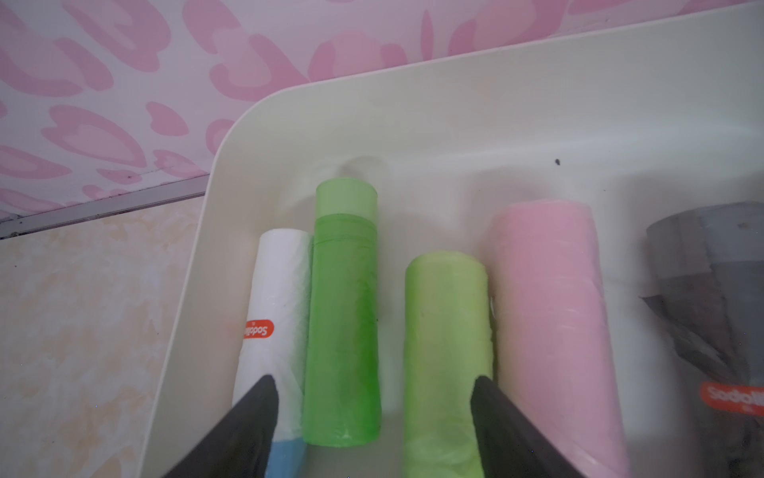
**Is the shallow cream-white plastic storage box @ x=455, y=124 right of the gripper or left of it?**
Right

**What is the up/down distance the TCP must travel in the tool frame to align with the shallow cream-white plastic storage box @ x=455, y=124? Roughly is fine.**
Up 3 in

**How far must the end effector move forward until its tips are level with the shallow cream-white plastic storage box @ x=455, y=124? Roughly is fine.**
5 in

